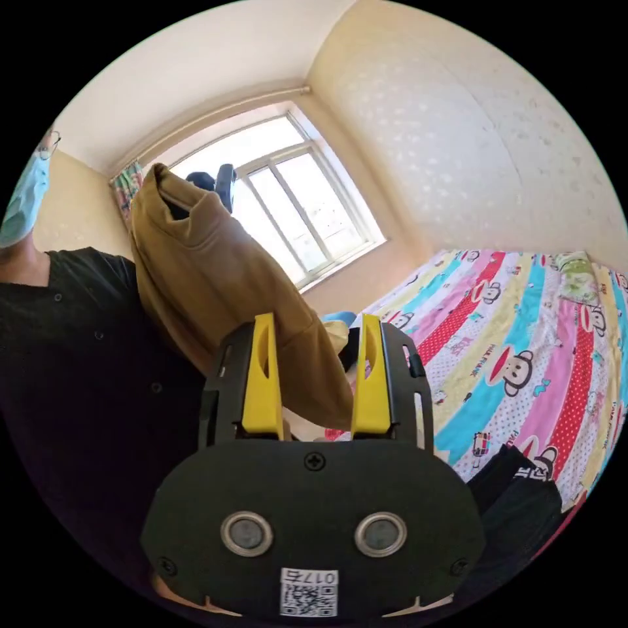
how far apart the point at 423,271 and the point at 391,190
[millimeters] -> 835 mm.
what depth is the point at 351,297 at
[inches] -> 60.7 in.
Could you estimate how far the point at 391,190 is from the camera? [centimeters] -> 132.6 cm.
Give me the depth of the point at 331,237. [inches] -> 62.9 in.
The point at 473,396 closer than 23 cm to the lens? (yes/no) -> No.
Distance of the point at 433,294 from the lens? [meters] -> 0.917 m.
